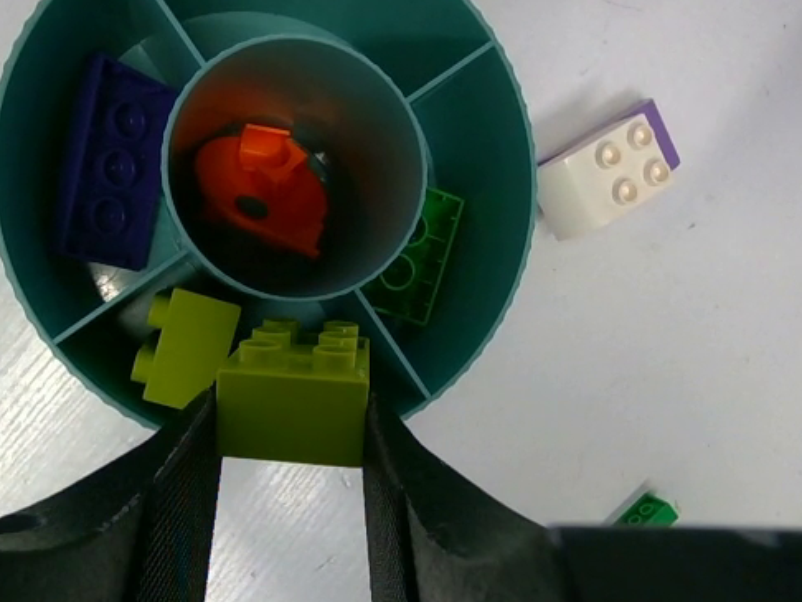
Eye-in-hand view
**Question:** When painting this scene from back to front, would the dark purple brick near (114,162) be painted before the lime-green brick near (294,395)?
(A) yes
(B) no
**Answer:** (A)

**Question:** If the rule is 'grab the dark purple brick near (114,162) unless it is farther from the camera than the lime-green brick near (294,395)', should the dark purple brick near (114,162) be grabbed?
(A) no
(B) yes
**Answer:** (A)

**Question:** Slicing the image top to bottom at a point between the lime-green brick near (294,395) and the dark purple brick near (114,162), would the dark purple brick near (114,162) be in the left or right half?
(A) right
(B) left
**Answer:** (B)

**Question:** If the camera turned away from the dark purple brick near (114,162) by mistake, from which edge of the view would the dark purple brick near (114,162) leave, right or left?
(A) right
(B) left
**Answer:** (B)

